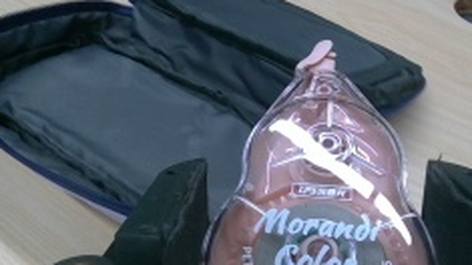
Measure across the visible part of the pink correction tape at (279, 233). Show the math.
Real size ~ 4.2 cm
Opposite edges: (205, 257), (405, 195)
Size in the image = sqrt((405 - 205)**2 + (257 - 195)**2) = 209 px
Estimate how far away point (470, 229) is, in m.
0.077
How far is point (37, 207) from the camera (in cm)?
23.5
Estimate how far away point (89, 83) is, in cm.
27.9
